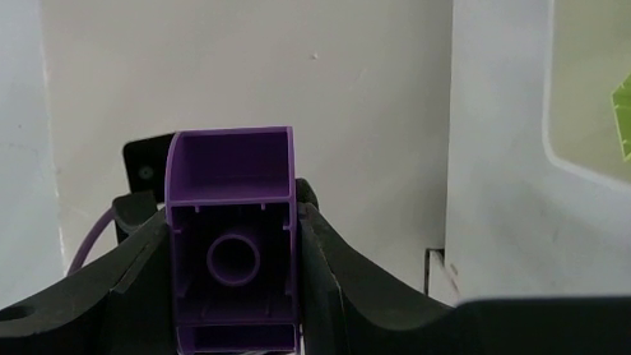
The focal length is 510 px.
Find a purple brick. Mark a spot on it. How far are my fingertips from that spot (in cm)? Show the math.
Where the fingertips would meet: pixel (240, 212), depth ≈ 14.9 cm
Purple brick: pixel (228, 178), depth ≈ 14.0 cm
Ahead = object depth - fingertip depth = 14.0 - 14.9 = -0.9 cm
Right of the fingertips ≈ -0.3 cm
Down from the fingertips ≈ -1.1 cm
Distance = √(ahead² + right² + down²) = √((-0.9)² + (-0.3)² + (-1.1)²) = 1.5 cm
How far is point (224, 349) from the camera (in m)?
0.126
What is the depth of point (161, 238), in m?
0.114
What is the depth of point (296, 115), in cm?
70.2
